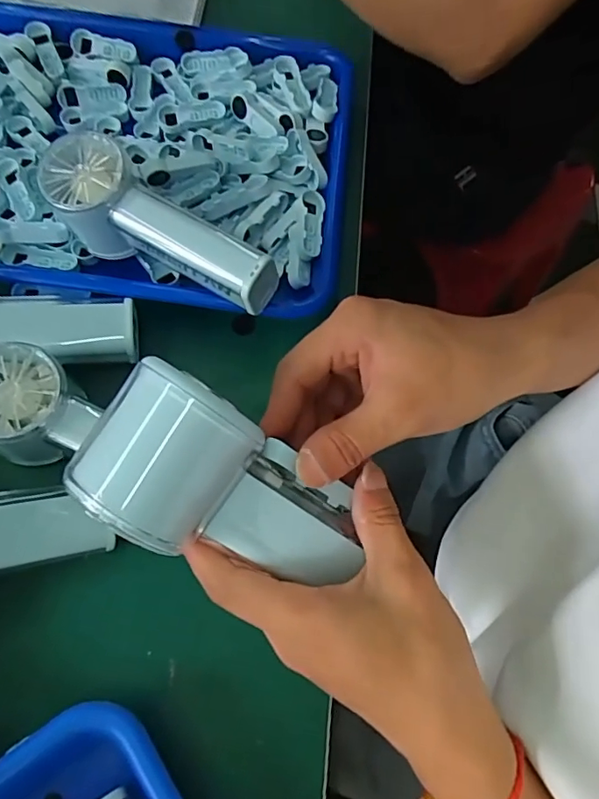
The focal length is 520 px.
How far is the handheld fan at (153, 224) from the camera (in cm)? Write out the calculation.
Edge pixels: (44, 152), (259, 313)
Real span ≈ 16.5 cm
Span in pixels = √((259 - 44)² + (313 - 152)²) = 269 px
Distance = focal length · real span / span in pixels = 520 · 16.5 / 269 = 31.9 cm
